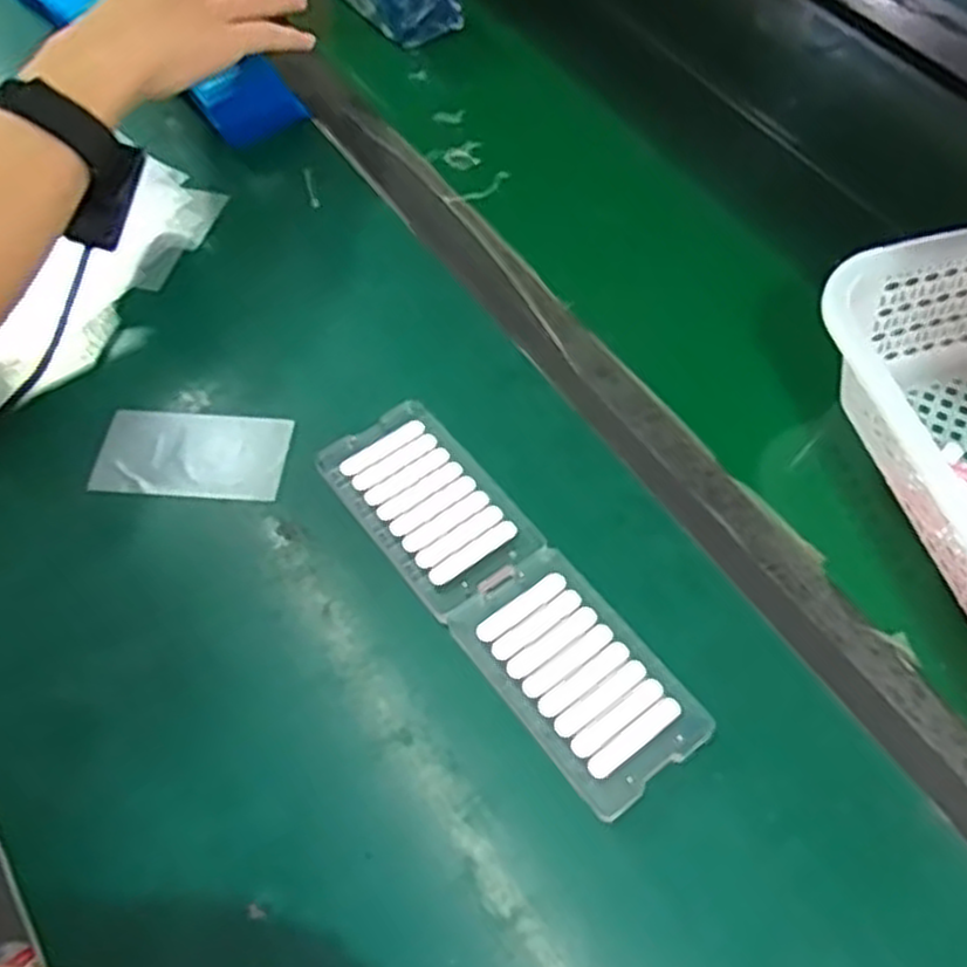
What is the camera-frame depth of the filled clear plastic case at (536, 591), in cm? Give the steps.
Edges: (364, 429), (662, 771)
True span across the line of sight ≈ 22.8 cm
Apparent span = √((662 − 364)² + (771 − 429)²) = 454 px
Focal length ≈ 890 px
Depth = focal length × true span ÷ apparent span = 890 × 22.8 ÷ 454 = 44.7 cm
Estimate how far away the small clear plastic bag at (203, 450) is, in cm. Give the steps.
Edges: (100, 450), (286, 461)
True span across the line of sight ≈ 10.3 cm
Apparent span = √((286 − 100)² + (461 − 450)²) = 186 px
Depth = focal length × true span ÷ apparent span = 890 × 10.3 ÷ 186 = 49.3 cm
